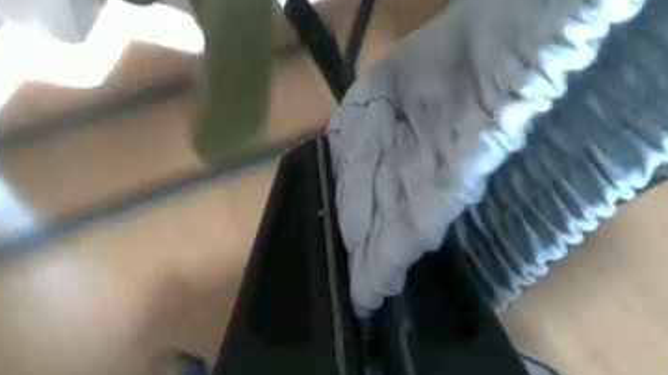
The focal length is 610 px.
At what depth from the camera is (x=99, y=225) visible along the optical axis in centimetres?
77.2

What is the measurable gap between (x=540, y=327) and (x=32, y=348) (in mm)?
659

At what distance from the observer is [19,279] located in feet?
2.378

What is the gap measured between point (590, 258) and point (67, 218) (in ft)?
2.433

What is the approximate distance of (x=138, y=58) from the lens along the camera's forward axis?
0.898 metres

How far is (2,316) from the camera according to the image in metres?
0.702

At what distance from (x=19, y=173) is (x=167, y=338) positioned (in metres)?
0.310

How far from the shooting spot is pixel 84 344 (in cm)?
70.5

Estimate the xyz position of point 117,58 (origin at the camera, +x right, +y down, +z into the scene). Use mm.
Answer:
(-327, -195, 889)

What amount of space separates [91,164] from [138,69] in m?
0.169

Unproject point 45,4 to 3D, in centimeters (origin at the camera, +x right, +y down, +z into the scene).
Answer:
(-38.3, -24.3, 77.2)

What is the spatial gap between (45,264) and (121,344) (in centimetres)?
14.5

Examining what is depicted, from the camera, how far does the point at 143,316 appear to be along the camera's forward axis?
0.731 meters

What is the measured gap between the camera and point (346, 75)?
917 mm

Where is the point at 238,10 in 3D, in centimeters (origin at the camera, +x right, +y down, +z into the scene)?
(-6.1, -11.2, 37.6)

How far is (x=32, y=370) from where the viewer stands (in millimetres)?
682

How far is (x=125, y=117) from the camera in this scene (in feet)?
2.803

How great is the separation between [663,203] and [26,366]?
3.080 ft
